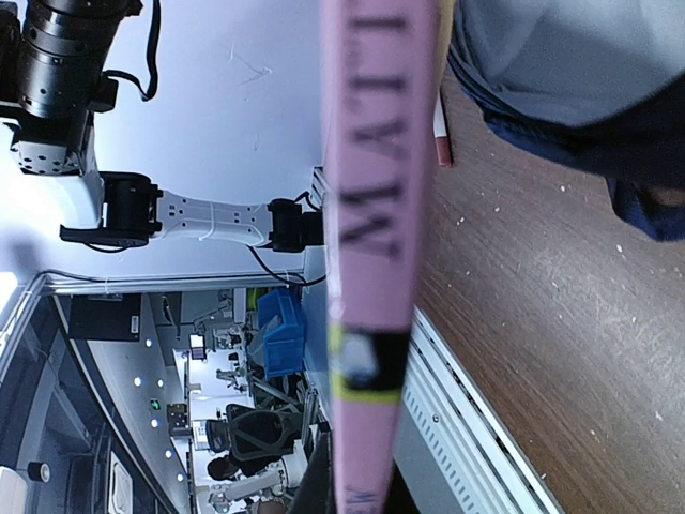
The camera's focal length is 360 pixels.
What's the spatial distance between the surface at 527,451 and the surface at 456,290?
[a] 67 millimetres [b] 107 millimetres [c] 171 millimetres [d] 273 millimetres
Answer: [c] 171 millimetres
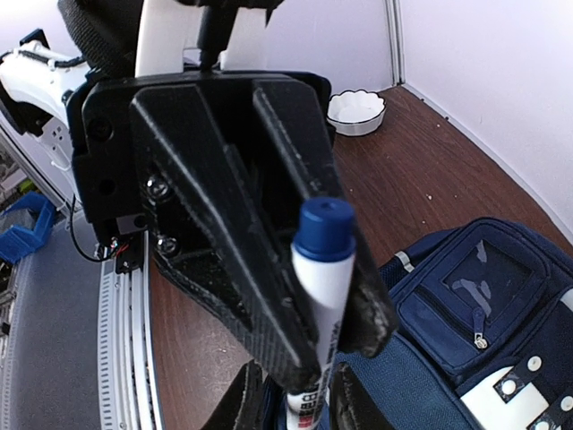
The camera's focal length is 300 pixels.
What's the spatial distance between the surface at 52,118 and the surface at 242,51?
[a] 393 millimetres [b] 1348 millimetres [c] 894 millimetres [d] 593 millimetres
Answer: [a] 393 millimetres
